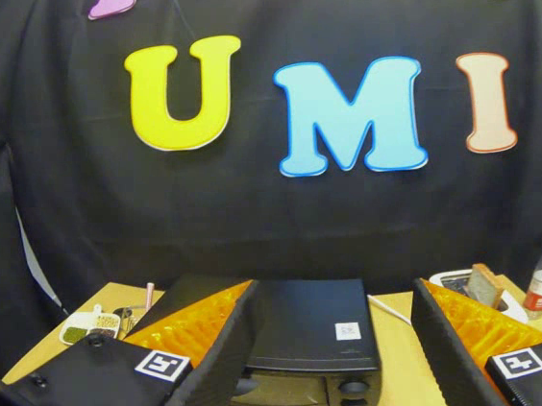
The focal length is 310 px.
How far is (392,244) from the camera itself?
0.806 meters

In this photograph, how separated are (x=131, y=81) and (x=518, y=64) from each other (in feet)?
3.752

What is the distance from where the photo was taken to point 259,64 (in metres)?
0.737

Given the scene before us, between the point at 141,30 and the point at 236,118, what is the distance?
45.0cm

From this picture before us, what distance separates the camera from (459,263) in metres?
0.801

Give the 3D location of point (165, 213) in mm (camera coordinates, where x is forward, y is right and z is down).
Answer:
(843, -293, 39)

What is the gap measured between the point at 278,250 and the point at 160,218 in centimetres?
34.1

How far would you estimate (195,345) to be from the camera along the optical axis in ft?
0.332

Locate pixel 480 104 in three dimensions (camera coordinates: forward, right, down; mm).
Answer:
(680, 562, -303)

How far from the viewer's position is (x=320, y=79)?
0.726 meters

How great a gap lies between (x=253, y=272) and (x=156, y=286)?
0.314 m

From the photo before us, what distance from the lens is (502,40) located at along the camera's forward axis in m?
0.618

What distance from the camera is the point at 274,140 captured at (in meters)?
0.778

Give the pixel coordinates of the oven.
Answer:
(313,346)

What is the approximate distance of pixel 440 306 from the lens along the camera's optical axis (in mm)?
113
